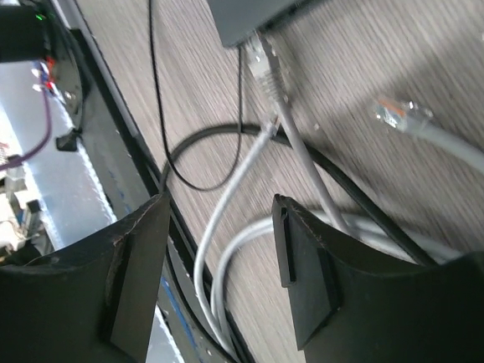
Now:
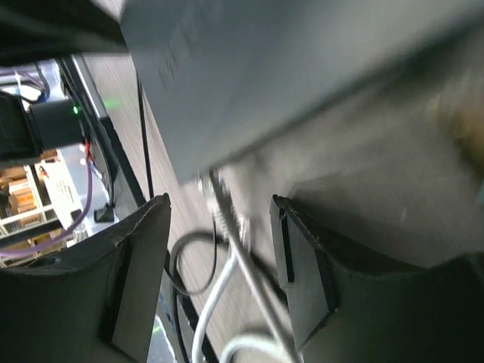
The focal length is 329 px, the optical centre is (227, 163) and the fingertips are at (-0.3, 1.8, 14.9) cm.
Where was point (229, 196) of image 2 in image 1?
[277, 59]
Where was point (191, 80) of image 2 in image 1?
out of view
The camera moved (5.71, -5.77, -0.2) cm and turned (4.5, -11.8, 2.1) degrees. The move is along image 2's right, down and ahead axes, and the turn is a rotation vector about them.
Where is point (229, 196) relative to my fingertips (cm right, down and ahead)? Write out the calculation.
Match in image 1: (277, 59)
Lens distortion: small
With the camera's turn undone = (277, 59) rotated by (-4.5, 11.8, -2.1) degrees = (344, 79)
Shift in y = 79 - 196 = -117 px
Pixels from centre = 79 - 163 = -84 px
Depth = (focal length × move down - pixels from centre × move ahead) / shift = (329 × (-5.77) - (-84) × (-0.2)) / (-117) = (-1898.33 - 16.8) / (-117) = -1915.13 / (-117) = 16.4 cm
Right of the camera = (x - centre x) × depth / focal length = (229 - 227) × 16.4 / 329 = 0.1 cm
Down from the camera = (y - centre y) × depth / focal length = (196 - 163) × 16.4 / 329 = 1.6 cm
Offset = (right, down, depth) - fingertips = (0.1, 1.6, 16.4) - (-0.3, 1.8, 14.9) = (0.4, -0.2, 1.5) cm
Between the fingers? maybe
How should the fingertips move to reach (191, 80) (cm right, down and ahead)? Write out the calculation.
Match in image 1: out of view, so can't triangulate
Estimated depth ≈ 13.4 cm
Right of the camera = (x - centre x) × depth / focal length = (191 - 227) × 13.4 / 329 = -1.5 cm
Down from the camera = (y - centre y) × depth / focal length = (80 - 163) × 13.4 / 329 = -3.4 cm
Offset = (right, down, depth) - fingertips = (-1.5, -3.4, 13.4) - (-0.3, 1.8, 14.9) = (-1.2, -5.2, -1.5) cm
Between the fingers? no
